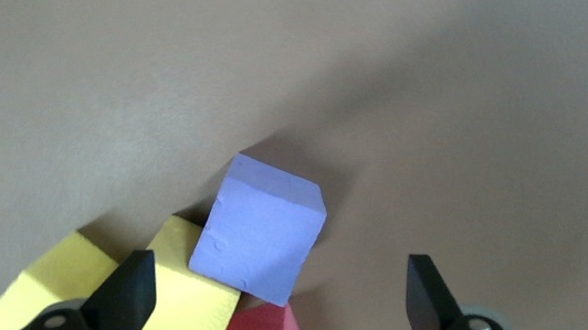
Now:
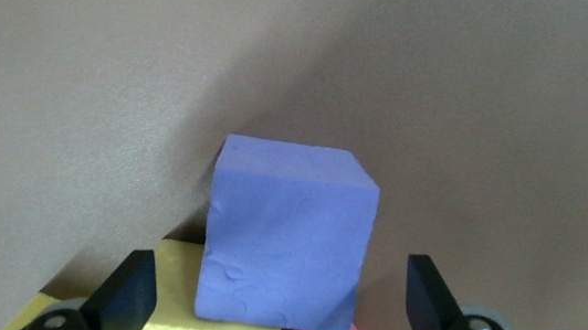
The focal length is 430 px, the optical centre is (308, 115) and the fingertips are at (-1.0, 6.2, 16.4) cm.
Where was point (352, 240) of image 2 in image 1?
[301, 243]
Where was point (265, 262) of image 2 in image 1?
[242, 243]
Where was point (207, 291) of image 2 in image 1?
[199, 254]
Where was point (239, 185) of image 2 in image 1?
[237, 190]
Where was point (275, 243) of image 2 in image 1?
[251, 233]
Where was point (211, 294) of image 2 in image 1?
[202, 256]
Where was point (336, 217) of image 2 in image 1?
[295, 226]
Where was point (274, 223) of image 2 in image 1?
[254, 219]
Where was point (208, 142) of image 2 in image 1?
[221, 155]
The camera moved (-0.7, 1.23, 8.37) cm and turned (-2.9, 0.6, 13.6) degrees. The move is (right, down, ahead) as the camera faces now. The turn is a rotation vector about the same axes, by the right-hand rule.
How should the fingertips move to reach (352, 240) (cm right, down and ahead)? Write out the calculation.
In image 1: (301, 243)
Lens distortion: small
Without the rotation = (301, 243) rotated by (2.9, -0.6, -13.6) degrees = (324, 218)
Parallax in x = 324 - 352 = -28 px
Pixels from centre = 324 - 308 = 16 px
Depth = (focal length × move right - pixels from centre × move ahead) / parallax = (430 × (-0.7) - 16 × 8.37) / (-28) = (-301 - 133.92) / (-28) = -434.92 / (-28) = 15.5 cm
Right of the camera = (x - centre x) × depth / focal length = (352 - 308) × 15.5 / 430 = 1.6 cm
Down from the camera = (y - centre y) × depth / focal length = (240 - 115) × 15.5 / 430 = 4.5 cm
From the fingertips = (right, down, depth) - fingertips = (1.6, 4.5, 15.5) - (-1.0, 6.2, 16.4) = (2.6, -1.7, -0.9) cm
Is that point where the fingertips would close? maybe
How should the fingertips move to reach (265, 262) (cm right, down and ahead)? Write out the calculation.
In image 1: (242, 243)
Lens distortion: small
Without the rotation = (242, 243) rotated by (2.9, -0.6, -13.6) degrees = (267, 232)
Parallax in y = 232 - 262 = -30 px
Pixels from centre = 232 - 115 = 117 px
Depth = (focal length × move down - pixels from centre × move ahead) / parallax = (430 × 1.23 - 117 × 8.37) / (-30) = (528.9 - 979.29) / (-30) = -450.39 / (-30) = 15.0 cm
Right of the camera = (x - centre x) × depth / focal length = (265 - 308) × 15.0 / 430 = -1.5 cm
Down from the camera = (y - centre y) × depth / focal length = (262 - 115) × 15.0 / 430 = 5.1 cm
From the fingertips = (right, down, depth) - fingertips = (-1.5, 5.1, 15.0) - (-1.0, 6.2, 16.4) = (-0.5, -1.1, -1.4) cm
Is that point where the fingertips would close? maybe
